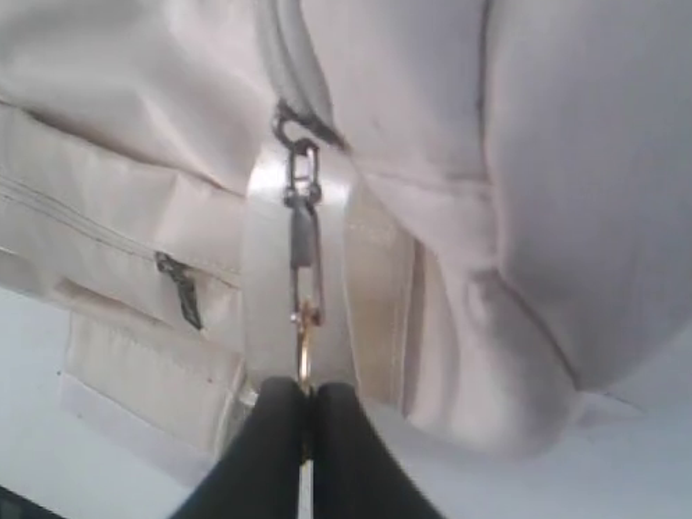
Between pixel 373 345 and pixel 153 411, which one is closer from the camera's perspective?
pixel 373 345

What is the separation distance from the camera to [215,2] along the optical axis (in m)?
0.204

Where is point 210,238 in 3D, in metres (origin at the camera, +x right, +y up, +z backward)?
(-0.046, 0.007, -0.231)

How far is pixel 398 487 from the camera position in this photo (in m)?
0.085

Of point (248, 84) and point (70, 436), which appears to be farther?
point (70, 436)

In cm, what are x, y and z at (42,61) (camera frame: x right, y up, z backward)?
(-10.9, 7.1, -24.3)

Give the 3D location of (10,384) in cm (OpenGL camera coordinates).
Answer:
(-20.1, -7.5, -40.4)

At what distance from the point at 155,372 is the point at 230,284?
13.2cm

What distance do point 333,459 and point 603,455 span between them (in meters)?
0.213

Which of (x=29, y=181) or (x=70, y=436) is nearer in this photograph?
(x=29, y=181)

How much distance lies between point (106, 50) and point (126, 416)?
21.3 cm

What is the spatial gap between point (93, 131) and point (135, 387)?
0.161m

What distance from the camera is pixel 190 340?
33.4cm

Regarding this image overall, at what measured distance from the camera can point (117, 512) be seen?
0.377 meters

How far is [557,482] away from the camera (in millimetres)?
280

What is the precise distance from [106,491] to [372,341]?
0.793 ft

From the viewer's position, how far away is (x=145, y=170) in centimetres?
23.7

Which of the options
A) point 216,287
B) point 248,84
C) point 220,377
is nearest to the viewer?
point 248,84

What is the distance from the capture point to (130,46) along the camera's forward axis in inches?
8.71

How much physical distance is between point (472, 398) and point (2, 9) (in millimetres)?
212

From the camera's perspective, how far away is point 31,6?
0.239m

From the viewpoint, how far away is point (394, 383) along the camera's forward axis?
22.3 centimetres

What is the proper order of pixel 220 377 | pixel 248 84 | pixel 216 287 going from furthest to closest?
pixel 220 377 → pixel 216 287 → pixel 248 84
